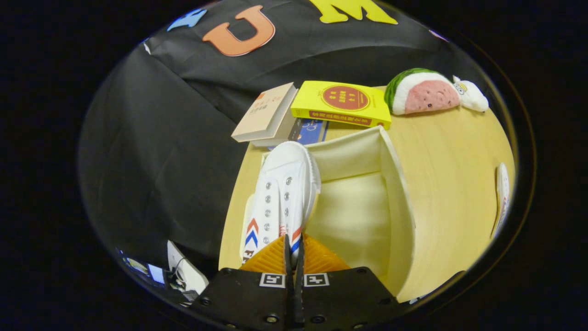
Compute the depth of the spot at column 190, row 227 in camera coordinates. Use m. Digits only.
0.621
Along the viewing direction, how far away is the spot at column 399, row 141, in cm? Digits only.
30.8
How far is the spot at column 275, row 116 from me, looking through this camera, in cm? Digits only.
39.9
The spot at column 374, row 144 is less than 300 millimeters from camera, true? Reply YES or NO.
YES
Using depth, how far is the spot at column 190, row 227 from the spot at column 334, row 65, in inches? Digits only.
46.8
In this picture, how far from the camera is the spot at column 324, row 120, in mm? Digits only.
420
